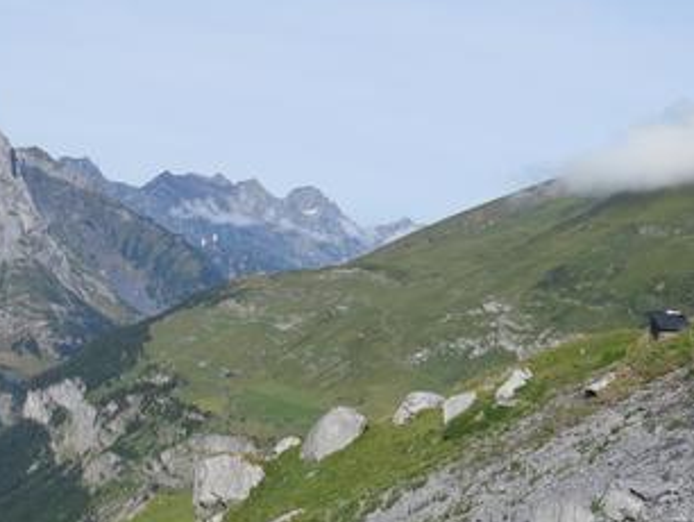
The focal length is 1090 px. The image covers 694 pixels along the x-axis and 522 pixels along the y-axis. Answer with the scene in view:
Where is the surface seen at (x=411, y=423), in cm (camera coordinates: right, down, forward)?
(365, 943, 6385)

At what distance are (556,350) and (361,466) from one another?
46.0 feet

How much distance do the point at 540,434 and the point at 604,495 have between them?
12.9 metres

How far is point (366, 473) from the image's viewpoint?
2325 inches

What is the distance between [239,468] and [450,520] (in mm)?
22996

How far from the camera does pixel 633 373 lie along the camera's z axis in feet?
178

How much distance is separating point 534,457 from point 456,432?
9.46 m

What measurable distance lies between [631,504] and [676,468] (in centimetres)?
282

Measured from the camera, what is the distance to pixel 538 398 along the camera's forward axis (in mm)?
58778

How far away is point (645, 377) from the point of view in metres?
53.2

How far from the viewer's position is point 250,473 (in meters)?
66.3

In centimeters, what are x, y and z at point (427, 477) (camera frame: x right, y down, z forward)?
(380, 1049, 5330)

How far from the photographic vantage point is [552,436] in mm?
51504

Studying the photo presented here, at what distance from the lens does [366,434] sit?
65164mm

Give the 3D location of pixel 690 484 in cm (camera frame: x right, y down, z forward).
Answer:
(1148, 756, 3819)

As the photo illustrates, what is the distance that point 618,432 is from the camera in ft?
156

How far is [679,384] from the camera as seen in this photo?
50.2m

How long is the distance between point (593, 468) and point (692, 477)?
20.4 ft
